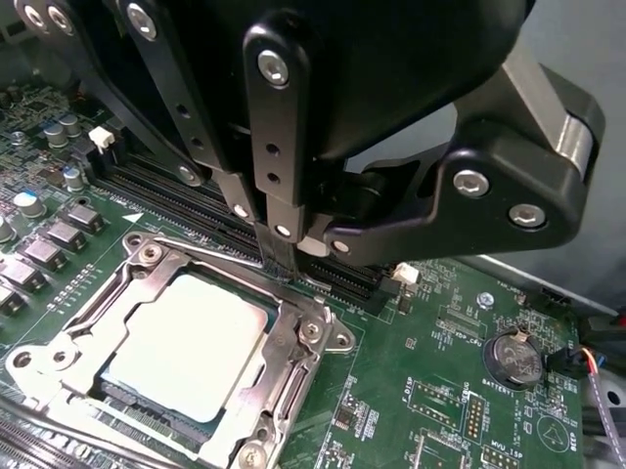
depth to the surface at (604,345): 179 millimeters
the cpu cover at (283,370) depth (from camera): 132 millimeters
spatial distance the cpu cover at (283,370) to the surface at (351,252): 50 millimeters
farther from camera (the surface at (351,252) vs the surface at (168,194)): The surface at (168,194)
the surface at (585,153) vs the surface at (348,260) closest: The surface at (585,153)
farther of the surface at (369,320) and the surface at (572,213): The surface at (369,320)
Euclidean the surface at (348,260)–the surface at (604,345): 146 millimeters
